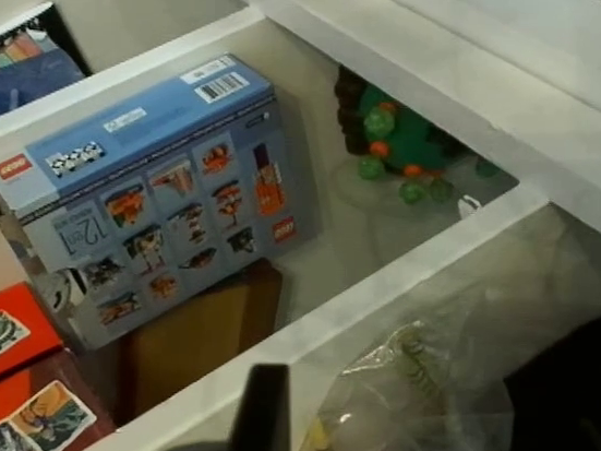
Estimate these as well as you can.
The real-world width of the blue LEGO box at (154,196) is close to 19.5 centimeters.
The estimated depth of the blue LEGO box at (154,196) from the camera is 53.6 centimeters.
